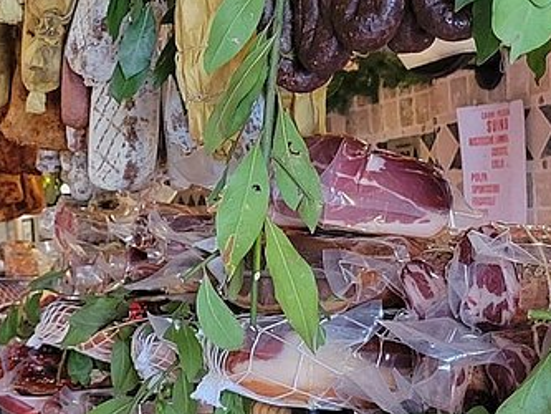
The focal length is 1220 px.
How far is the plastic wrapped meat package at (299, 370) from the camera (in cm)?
142.5
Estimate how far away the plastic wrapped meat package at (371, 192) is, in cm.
155.1
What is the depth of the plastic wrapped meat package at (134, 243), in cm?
233.4
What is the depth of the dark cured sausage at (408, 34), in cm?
122.4
